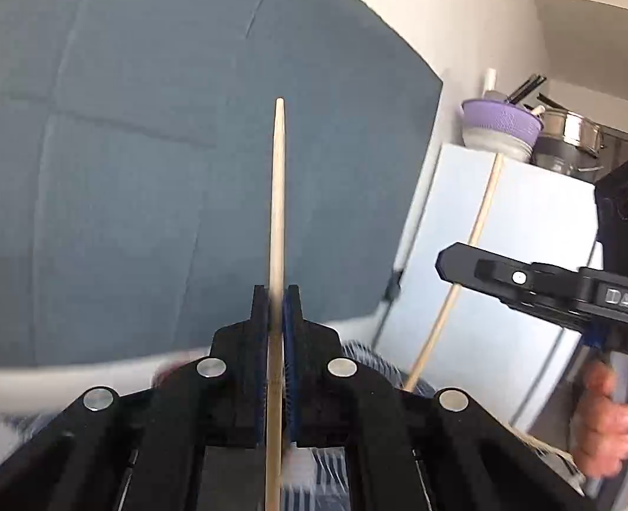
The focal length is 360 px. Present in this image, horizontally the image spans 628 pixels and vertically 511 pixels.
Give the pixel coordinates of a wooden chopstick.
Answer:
(277, 200)

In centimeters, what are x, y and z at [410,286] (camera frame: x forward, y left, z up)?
(95.9, -26.1, -8.7)

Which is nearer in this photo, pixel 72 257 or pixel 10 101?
pixel 10 101

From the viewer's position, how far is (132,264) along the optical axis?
0.38 meters

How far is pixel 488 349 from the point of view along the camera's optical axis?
822 millimetres

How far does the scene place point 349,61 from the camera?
1.724 feet

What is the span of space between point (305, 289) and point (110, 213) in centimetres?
39.3

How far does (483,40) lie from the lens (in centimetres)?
93.6

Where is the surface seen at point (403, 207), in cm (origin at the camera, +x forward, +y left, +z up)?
(84.2, -21.2, 10.8)

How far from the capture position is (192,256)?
0.44m

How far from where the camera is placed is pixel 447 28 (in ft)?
2.42

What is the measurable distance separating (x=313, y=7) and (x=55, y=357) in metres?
0.58

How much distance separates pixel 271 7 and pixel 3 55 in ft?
1.07

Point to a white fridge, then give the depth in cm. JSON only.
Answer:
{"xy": [510, 248], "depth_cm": 79.3}

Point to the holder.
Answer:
(224,495)

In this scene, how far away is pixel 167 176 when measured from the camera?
0.37 metres

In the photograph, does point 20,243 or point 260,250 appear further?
point 260,250

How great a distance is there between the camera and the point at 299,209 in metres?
0.56

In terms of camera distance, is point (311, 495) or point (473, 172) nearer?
point (311, 495)

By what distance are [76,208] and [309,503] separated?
15.43 inches
